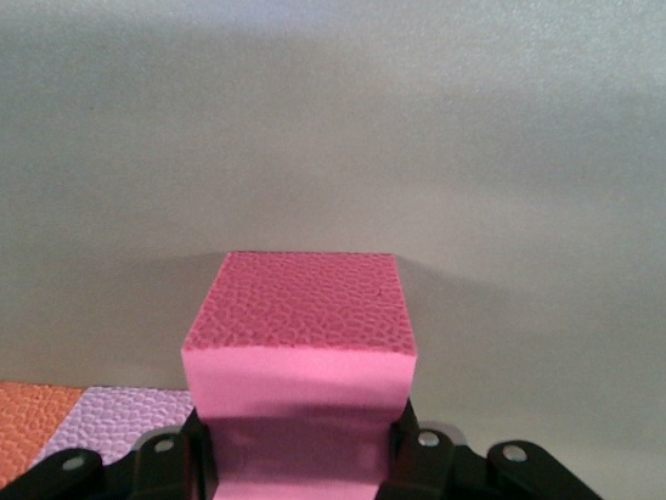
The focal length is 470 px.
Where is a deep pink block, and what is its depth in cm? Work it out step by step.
Location: (299, 352)
Endpoints: (188, 382), (411, 382)
Apparent size = 411 - 188 = 223 px
True size ≈ 5.4 cm
Depth = focal length × true size / apparent size = 470 × 5.4 / 223 = 11.4 cm
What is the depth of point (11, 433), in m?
0.198
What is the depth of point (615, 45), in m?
0.143
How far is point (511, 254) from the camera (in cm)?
16.9
